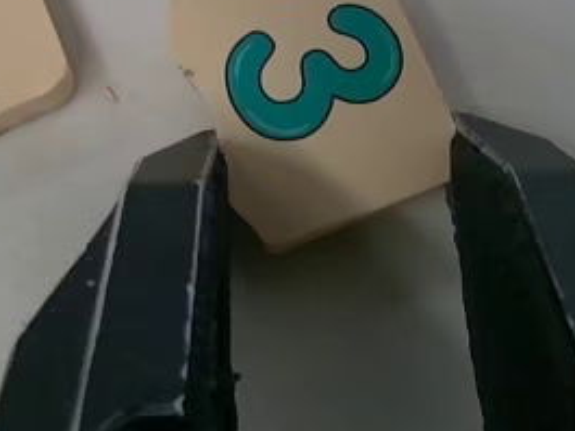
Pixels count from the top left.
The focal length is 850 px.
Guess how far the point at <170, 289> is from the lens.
6.9 cm.
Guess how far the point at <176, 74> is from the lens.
10.6 cm.
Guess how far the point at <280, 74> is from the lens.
10.0 cm.
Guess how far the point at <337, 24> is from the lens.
10.2 cm.
